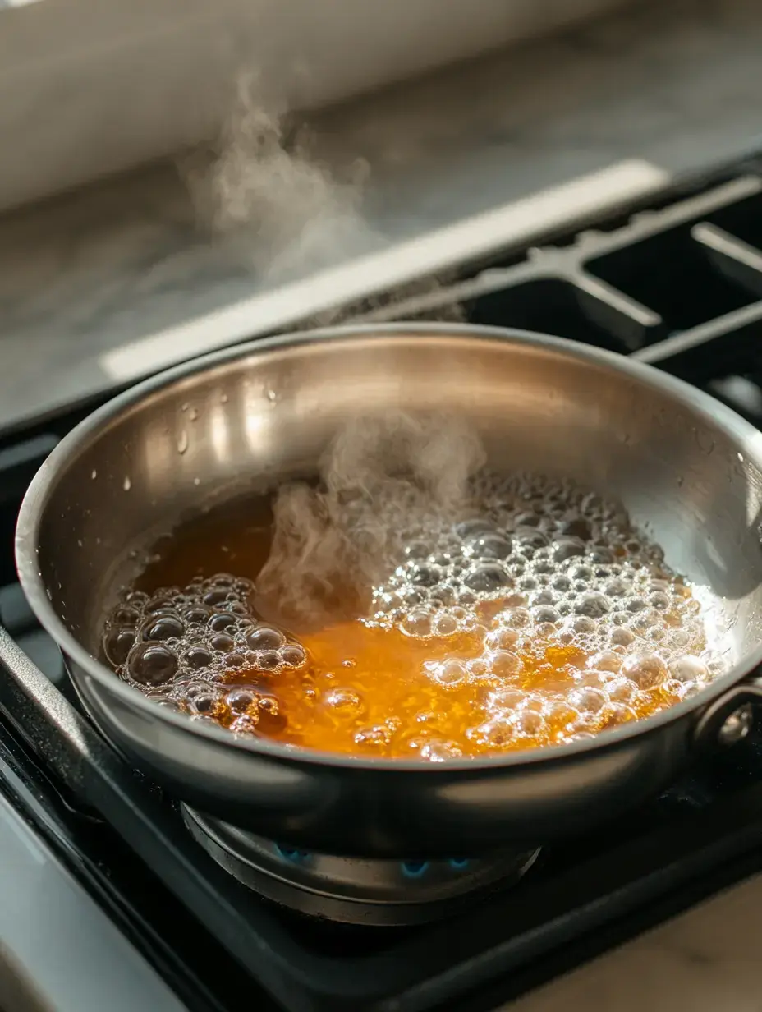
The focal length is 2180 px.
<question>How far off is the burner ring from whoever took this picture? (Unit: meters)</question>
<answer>0.688</answer>
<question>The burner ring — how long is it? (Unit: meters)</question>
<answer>0.103</answer>
